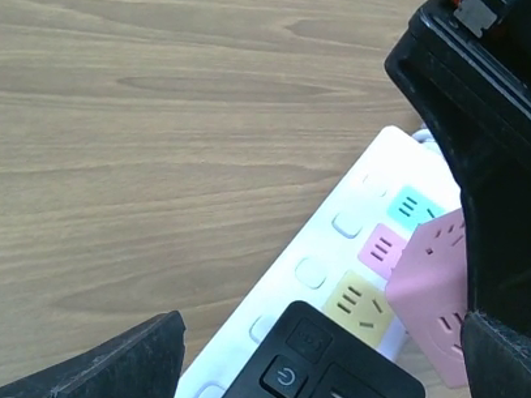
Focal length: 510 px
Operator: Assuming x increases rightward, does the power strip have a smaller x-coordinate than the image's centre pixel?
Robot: no
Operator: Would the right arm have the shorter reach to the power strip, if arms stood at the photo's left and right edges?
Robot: yes
